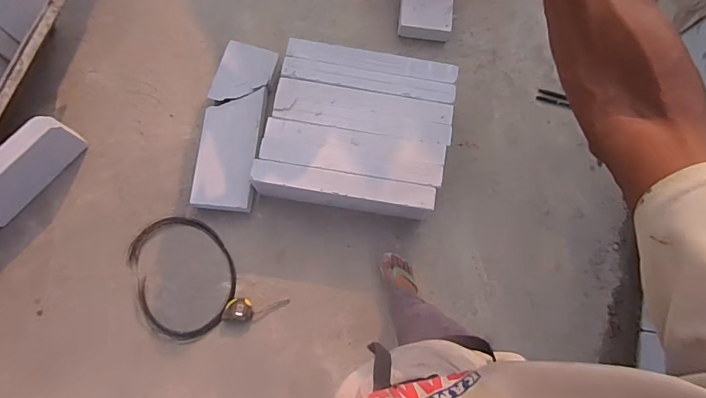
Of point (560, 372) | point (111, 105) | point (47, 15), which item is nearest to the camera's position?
point (560, 372)

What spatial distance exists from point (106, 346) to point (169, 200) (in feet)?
1.691

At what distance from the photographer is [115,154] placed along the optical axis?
152.3 cm

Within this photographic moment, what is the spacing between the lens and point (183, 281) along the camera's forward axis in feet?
4.745

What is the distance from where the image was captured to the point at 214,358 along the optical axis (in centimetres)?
139.3

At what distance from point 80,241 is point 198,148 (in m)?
0.519

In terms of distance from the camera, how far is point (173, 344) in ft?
4.599

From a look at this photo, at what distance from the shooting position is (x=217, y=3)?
5.176 feet

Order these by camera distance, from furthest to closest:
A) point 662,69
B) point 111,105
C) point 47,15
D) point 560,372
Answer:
1. point 111,105
2. point 47,15
3. point 560,372
4. point 662,69

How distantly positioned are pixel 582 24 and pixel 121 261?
1.522 meters

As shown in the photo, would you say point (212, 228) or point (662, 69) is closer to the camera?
point (662, 69)

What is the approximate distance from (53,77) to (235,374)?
1277 mm

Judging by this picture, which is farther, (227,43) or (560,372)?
(227,43)

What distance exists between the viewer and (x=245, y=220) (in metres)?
1.487

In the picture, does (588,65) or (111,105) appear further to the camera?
(111,105)

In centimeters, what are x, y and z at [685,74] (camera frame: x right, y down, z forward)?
(23.0, -8.7, 30.0)

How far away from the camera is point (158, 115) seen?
156.1 centimetres

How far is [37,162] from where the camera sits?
1.391 meters

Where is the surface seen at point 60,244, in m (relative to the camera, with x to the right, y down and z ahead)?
(-1.011, 0.156, 1.465)

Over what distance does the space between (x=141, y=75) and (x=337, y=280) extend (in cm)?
105.8

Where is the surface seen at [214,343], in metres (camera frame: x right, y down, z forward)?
(-0.456, 0.473, 1.404)

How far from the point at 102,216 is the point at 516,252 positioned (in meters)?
1.446

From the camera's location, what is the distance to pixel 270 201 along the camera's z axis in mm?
1513
